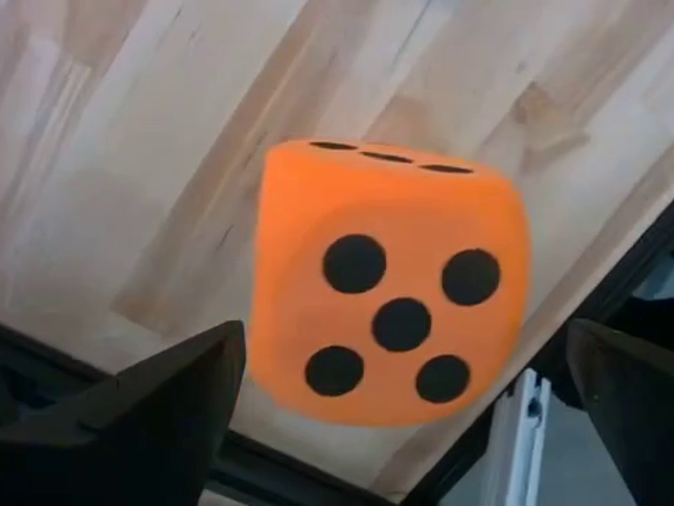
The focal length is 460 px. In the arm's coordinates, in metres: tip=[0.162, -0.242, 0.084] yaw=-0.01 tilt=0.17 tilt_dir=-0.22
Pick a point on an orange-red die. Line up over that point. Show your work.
Orange-red die: at (393, 252)
Spot straight below the gripper: (396, 307)
Error right in the image: about 0.000 m
Error up in the image: about 0.015 m
Image right, in the arm's axes = (cos(yaw), sin(yaw)) = (cos(-0.01), sin(-0.01)) = (1.000, -0.010)
Image up, in the arm's axes = (-sin(yaw), cos(yaw)) = (0.010, 1.000)
Move = error right * image right + error up * image up = 0.000 * (1.000, -0.010) + 0.015 * (0.010, 1.000) = (0.000, 0.015) m
New position = tip + move = (0.162, -0.242) + (0.000, 0.015) = (0.162, -0.227) m
Distance to move = sqrt(0.000^2 + 0.015^2) = 0.015 m
Lined up already (within 0.02 m)? 0.015 < 0.02, so yes
